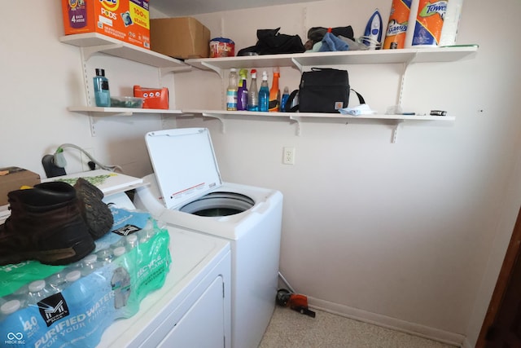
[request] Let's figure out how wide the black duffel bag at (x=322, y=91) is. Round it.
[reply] Probably around 0.3 m.
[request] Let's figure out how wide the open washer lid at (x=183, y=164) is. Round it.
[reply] Probably around 0.4 m.
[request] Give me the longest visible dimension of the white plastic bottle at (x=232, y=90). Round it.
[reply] 0.3 m or so.
